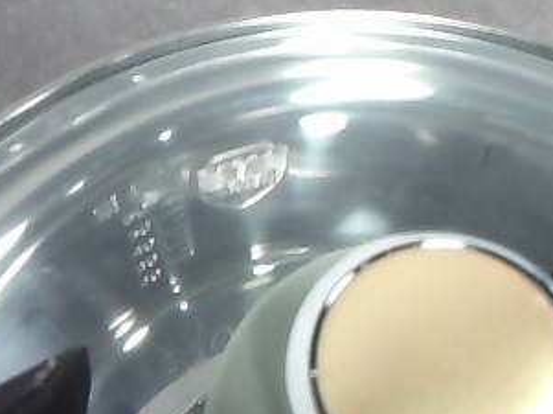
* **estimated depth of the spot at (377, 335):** 125 mm
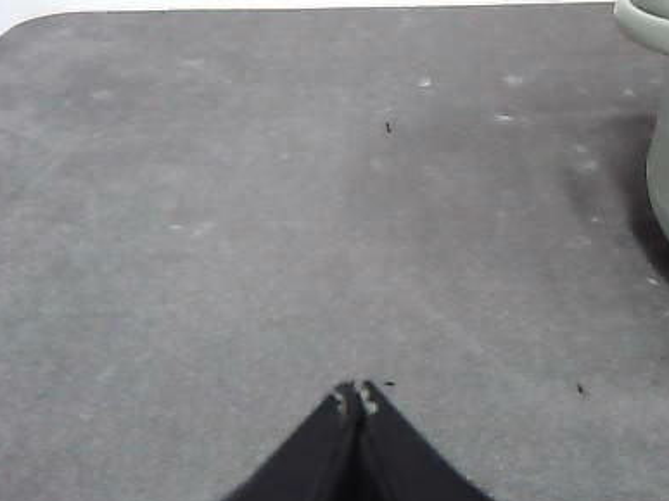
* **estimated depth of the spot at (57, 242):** 419 mm
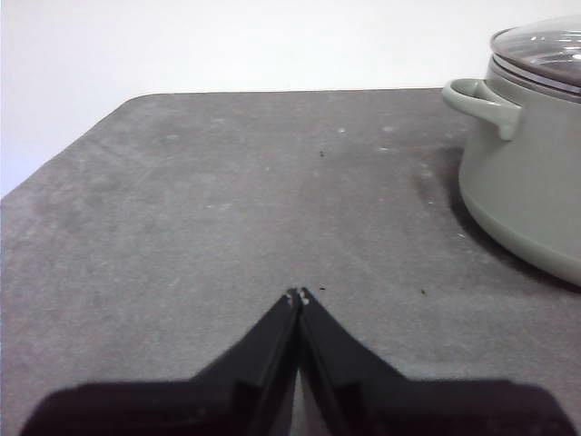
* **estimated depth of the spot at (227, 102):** 724 mm
